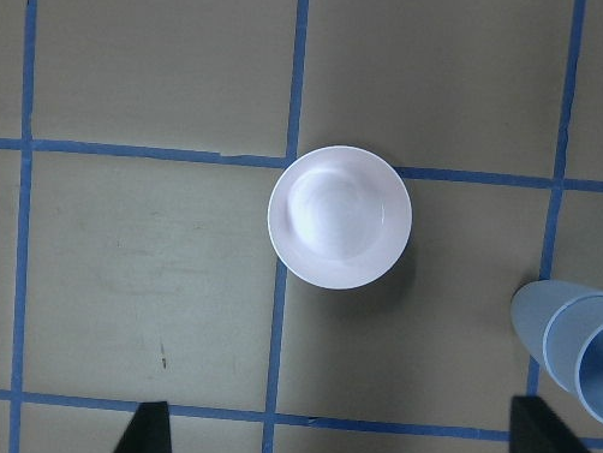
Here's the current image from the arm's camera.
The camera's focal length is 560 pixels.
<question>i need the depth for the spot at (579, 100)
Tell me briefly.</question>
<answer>The range from the camera to the spot at (579, 100) is 49.4 cm.</answer>
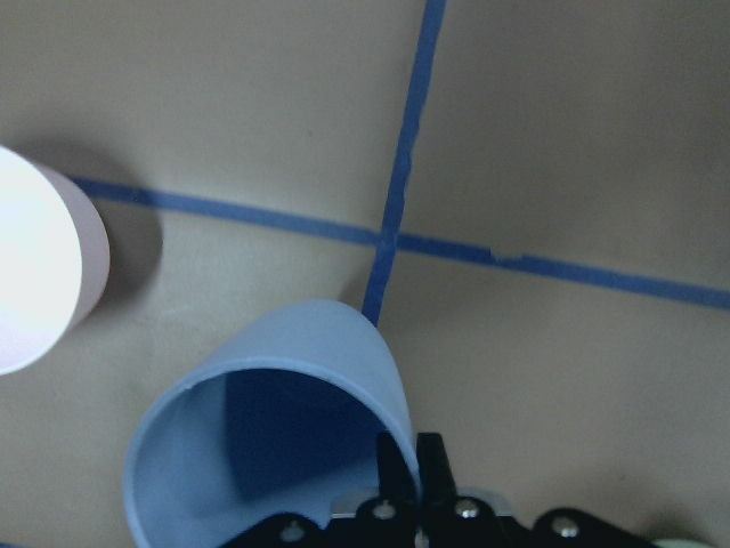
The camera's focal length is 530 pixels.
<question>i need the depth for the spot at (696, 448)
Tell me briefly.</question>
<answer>The range from the camera to the spot at (696, 448) is 27.2 cm.</answer>
